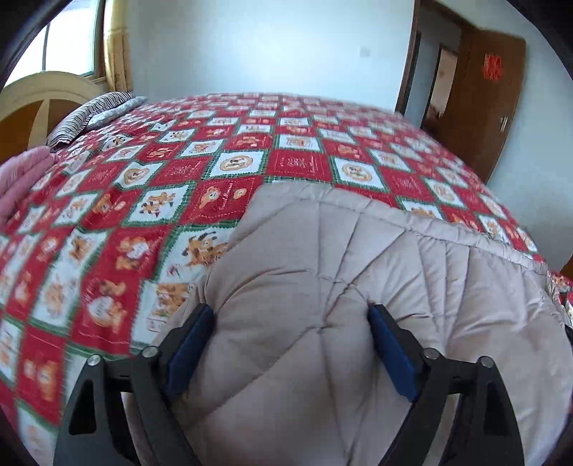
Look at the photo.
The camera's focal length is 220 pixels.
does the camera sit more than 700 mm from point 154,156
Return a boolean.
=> false
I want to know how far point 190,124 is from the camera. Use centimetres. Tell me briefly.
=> The distance between the lens and point 190,124 is 45.5 cm.
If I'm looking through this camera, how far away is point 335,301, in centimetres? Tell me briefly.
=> Point 335,301 has a depth from the camera of 11.3 cm.
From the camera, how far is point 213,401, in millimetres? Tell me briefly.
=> Seen from the camera, point 213,401 lies at a depth of 74 mm.
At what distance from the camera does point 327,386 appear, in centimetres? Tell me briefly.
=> From where the picture was taken, point 327,386 is about 8.1 cm away.
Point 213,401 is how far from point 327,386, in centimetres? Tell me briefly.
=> The estimated distance from point 213,401 to point 327,386 is 4.9 cm.
